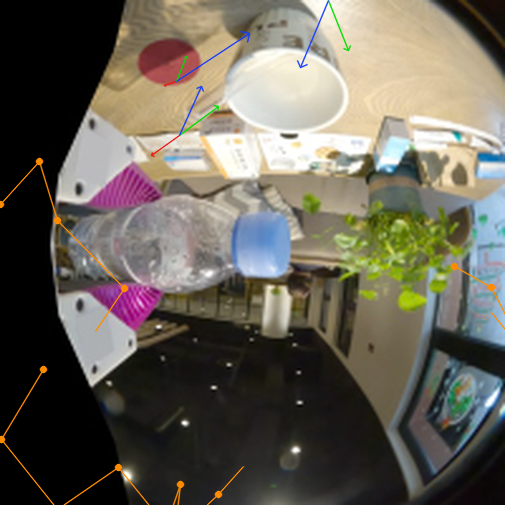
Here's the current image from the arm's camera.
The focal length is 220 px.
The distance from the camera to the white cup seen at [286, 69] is 0.13 m.
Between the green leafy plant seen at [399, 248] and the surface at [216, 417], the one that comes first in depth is the green leafy plant seen at [399, 248].
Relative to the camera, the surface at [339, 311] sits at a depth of 4.36 m.
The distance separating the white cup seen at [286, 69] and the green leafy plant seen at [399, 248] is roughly 0.35 m.
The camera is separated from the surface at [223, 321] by 5.77 m.
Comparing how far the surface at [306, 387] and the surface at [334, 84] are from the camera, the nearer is the surface at [334, 84].
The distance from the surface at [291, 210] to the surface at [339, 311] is 3.78 m.
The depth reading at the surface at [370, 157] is 0.37 m.
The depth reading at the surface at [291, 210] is 1.30 m.
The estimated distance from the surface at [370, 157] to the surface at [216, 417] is 2.94 m.
